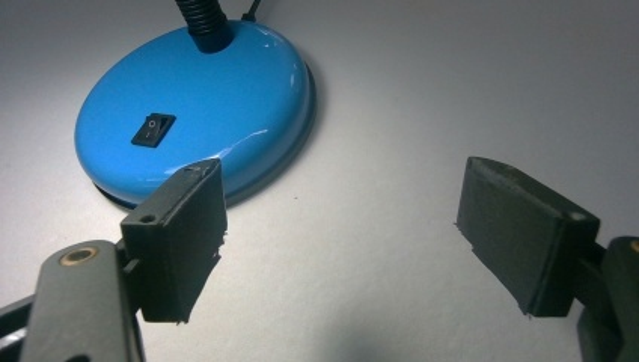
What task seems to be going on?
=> The gripper is open near a blue base and holding nothing, so the exact task isn't clear.
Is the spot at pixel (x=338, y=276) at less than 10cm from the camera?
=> No
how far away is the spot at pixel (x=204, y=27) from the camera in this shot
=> 18.7cm
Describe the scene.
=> A shiny blue round base with a black switch and a black ribbed stem sits on a plain, pale grey surface. Two dark gripper jaws reach in from the left and right sides, with empty space between them.
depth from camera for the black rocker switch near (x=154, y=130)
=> 16.7cm
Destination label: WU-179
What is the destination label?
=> The destination label is WU-179.
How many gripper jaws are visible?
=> Two jaws.
